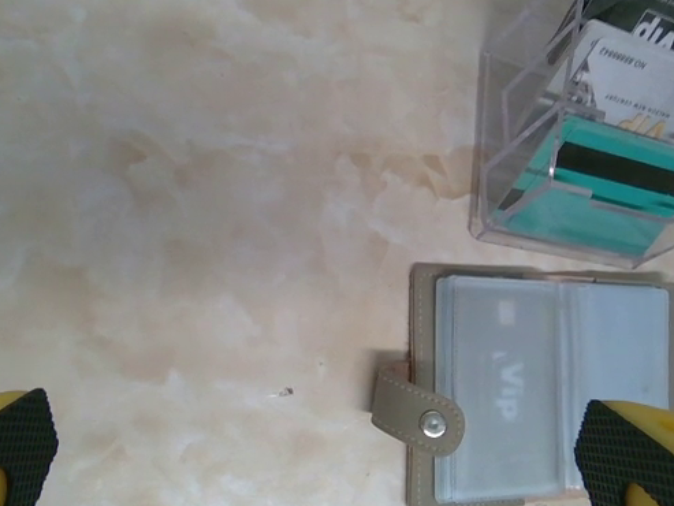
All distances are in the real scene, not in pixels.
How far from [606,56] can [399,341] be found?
0.146 meters

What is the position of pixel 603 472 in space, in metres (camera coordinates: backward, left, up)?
(-0.091, -0.044, -0.036)

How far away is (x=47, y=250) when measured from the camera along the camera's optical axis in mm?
183

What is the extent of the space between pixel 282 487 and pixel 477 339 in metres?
0.102

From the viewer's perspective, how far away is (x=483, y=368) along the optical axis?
239mm

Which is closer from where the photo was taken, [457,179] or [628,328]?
[457,179]

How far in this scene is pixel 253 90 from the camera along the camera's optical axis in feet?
0.713

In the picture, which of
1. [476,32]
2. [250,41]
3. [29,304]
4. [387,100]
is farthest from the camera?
[476,32]

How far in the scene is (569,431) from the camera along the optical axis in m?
0.254

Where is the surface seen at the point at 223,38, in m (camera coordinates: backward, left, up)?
(-0.214, 0.046, 0.088)

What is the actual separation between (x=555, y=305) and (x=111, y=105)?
21.3 centimetres

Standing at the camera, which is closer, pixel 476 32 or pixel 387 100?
pixel 387 100

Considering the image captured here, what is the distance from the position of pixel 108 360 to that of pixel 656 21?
264mm

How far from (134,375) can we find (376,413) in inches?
3.69

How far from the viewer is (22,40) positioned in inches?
7.27

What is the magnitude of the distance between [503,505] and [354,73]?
0.201 m

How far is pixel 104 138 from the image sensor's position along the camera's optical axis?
0.635ft

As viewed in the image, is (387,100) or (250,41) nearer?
(250,41)

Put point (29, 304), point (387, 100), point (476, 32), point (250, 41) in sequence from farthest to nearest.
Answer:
point (476, 32), point (387, 100), point (250, 41), point (29, 304)

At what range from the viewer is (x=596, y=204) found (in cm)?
23.9

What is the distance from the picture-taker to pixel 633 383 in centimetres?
27.3

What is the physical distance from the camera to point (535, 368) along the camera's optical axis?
0.250 m

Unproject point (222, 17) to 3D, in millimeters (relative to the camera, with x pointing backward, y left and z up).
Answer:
(-214, 47, 97)
